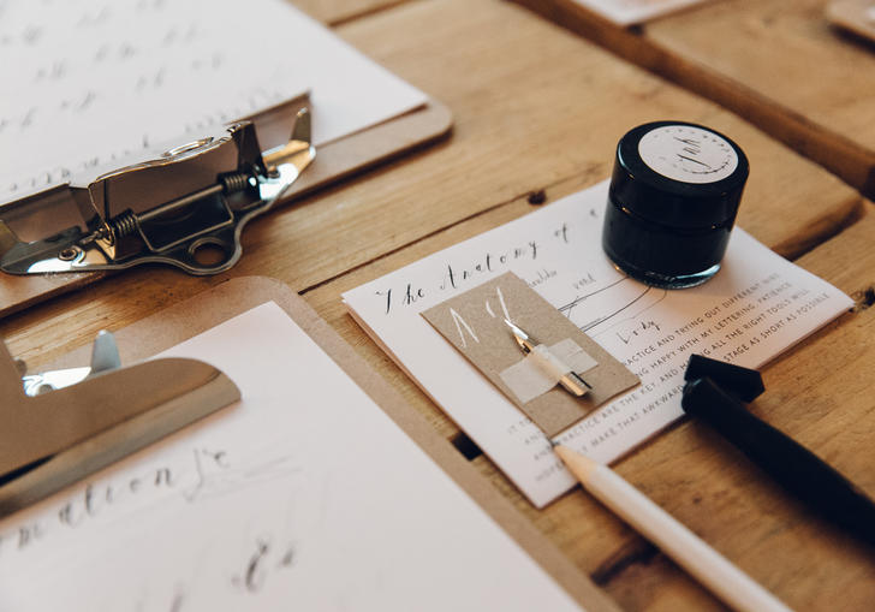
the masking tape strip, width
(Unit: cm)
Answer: roughly 1.3cm
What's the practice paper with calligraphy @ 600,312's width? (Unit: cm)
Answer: roughly 8.8cm
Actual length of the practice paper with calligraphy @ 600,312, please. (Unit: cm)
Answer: roughly 15.5cm
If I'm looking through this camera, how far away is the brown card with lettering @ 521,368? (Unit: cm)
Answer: roughly 33.2cm
